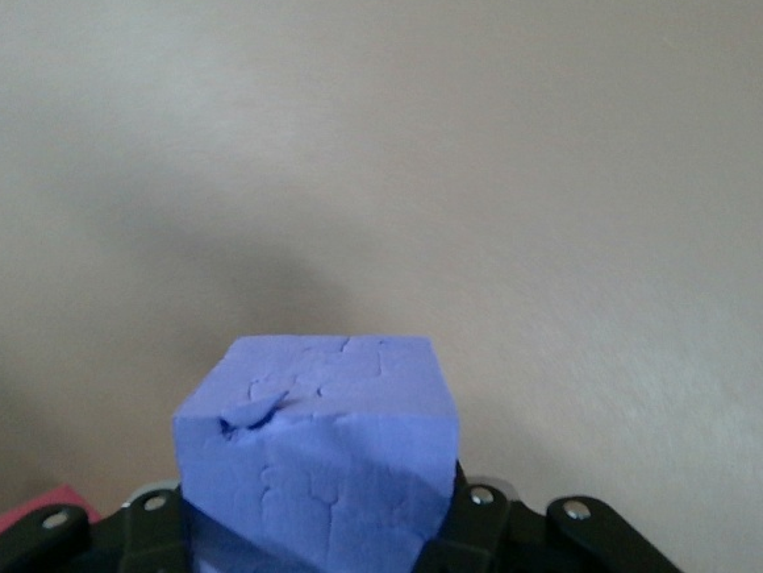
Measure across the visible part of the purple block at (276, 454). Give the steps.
Physical size ≈ 6.0 cm
Edge pixels: (176, 454), (457, 454)
Apparent size = 457 - 176 = 281 px
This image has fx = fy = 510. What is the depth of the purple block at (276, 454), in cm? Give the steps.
Distance from the camera = focal length · physical size / apparent size = 510 · 6.0 / 281 = 10.9 cm
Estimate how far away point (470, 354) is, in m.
0.267
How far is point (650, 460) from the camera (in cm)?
25.3
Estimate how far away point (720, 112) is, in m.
0.259
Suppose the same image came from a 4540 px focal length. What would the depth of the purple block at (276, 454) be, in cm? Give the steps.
Distance from the camera = focal length · physical size / apparent size = 4540 · 6.0 / 281 = 96.9 cm
